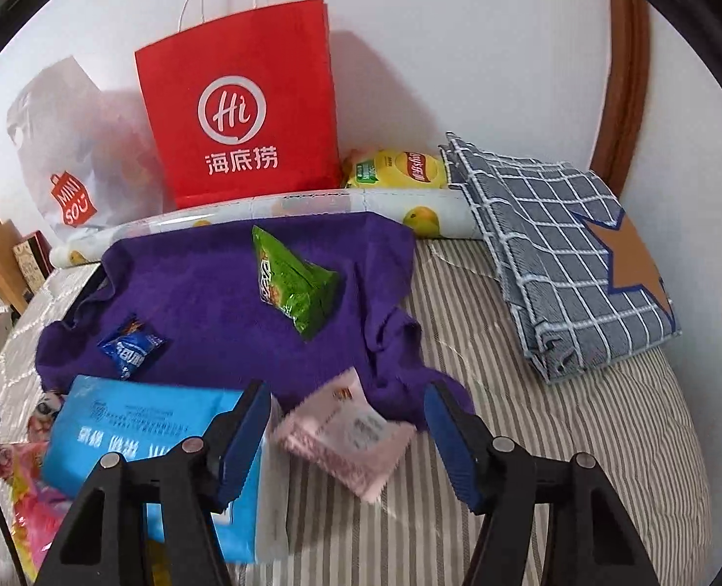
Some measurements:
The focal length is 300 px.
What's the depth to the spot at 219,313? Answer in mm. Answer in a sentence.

Relative to the camera, the spot at 219,313 sits at a depth of 249 mm.

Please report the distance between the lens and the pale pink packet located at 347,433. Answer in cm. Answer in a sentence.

The distance between the lens and the pale pink packet located at 347,433 is 13.9 cm.

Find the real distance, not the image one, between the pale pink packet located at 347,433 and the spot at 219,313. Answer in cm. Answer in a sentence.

The straight-line distance between the pale pink packet located at 347,433 and the spot at 219,313 is 17.1 cm.

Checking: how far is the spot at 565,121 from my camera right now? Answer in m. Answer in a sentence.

The depth of the spot at 565,121 is 0.360 m.

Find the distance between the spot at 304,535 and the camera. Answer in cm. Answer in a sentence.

The spot at 304,535 lies at roughly 12.8 cm from the camera.

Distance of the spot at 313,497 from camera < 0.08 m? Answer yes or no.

no

